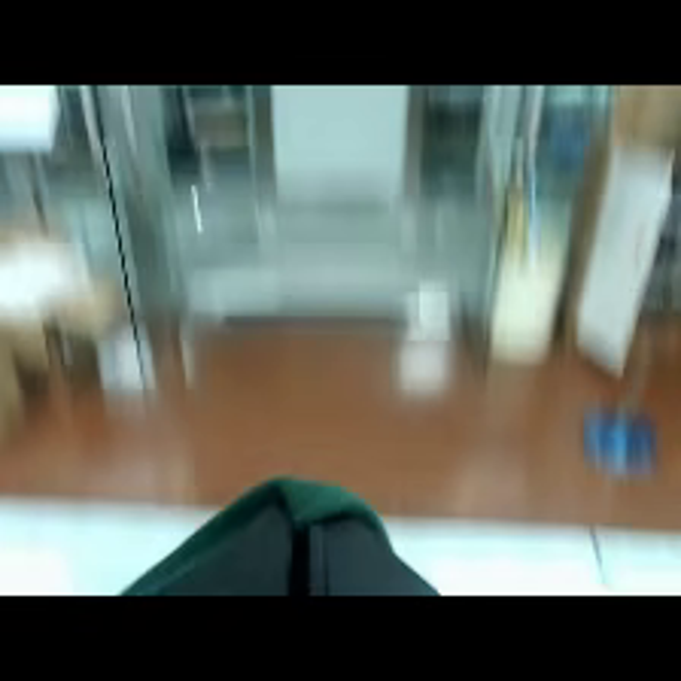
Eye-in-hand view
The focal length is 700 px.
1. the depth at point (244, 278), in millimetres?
I'd estimate 1488 millimetres.
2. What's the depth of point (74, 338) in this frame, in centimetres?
Roughly 135.0 centimetres from the viewpoint.
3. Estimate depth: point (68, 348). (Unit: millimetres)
Depth: 1348 millimetres.
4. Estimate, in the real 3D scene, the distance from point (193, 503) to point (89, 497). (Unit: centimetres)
roughly 15.5 centimetres
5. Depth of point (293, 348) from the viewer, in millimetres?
Point (293, 348) sits about 1386 millimetres away.
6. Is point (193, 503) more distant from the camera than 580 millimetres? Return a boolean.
true
